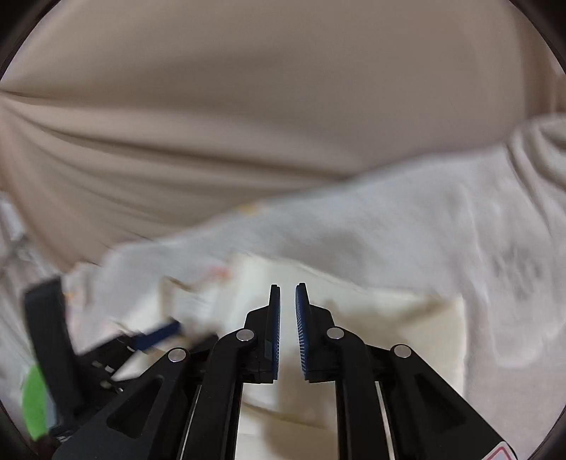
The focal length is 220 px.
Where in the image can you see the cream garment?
(389, 318)

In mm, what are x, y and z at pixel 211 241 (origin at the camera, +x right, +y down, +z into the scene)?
(-109, 5, 312)

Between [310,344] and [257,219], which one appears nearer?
[310,344]

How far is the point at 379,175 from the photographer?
0.26 metres

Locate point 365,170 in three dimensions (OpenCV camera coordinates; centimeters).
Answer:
(10.9, -9.2, 27.3)

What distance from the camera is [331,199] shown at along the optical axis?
26.8 centimetres

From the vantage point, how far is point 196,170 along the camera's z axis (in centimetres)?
29.2

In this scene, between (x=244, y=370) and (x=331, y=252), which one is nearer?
(x=244, y=370)

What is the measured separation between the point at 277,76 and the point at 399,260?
226 mm

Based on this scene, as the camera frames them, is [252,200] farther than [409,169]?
Yes

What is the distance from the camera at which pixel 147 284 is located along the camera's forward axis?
315 millimetres

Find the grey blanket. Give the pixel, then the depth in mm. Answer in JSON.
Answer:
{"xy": [460, 229], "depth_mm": 166}

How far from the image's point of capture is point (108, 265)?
0.42 m

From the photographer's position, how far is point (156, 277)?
31.5 centimetres

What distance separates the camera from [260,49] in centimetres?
16.5

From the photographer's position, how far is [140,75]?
0.17 metres

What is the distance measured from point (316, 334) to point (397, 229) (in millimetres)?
164

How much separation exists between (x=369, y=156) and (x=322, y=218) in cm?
11.7

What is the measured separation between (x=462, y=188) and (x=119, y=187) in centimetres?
52.4
